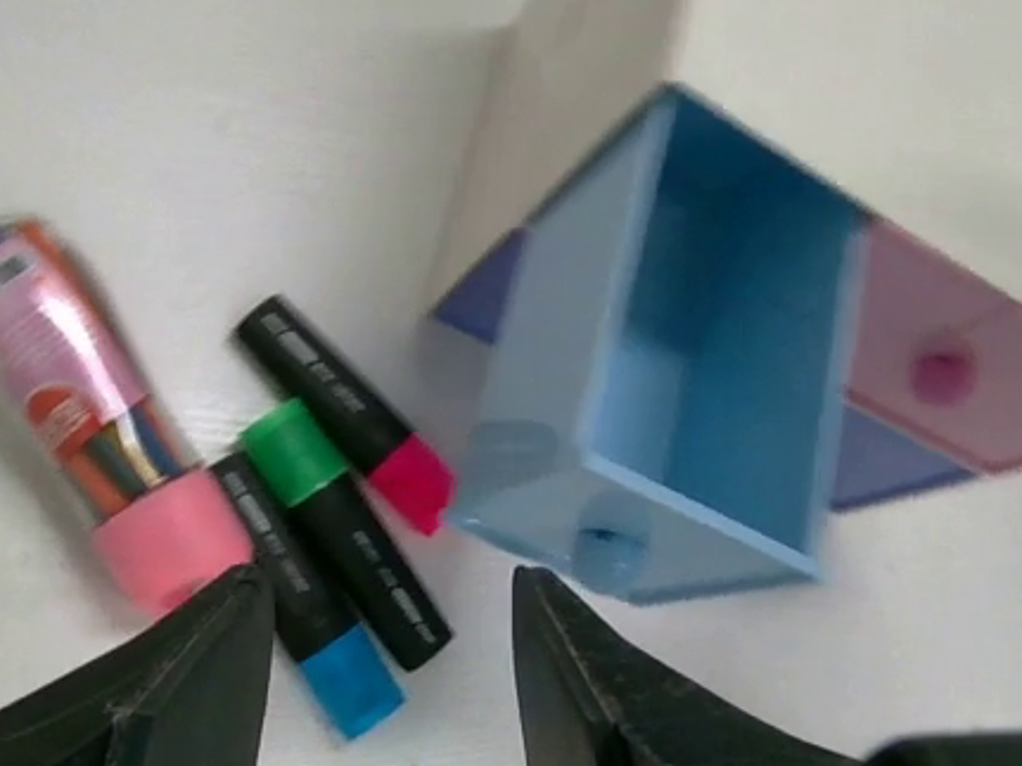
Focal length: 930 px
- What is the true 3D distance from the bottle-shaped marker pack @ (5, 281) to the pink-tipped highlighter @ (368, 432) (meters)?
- Around 0.129 meters.
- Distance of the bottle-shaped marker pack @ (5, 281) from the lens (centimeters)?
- Maybe 27.1 centimeters.
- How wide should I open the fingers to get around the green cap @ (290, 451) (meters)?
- I'd say 0.027 meters.
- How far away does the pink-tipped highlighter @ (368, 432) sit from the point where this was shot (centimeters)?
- Depth: 33.9 centimeters.
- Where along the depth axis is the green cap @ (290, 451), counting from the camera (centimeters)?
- The depth is 32.5 centimeters.
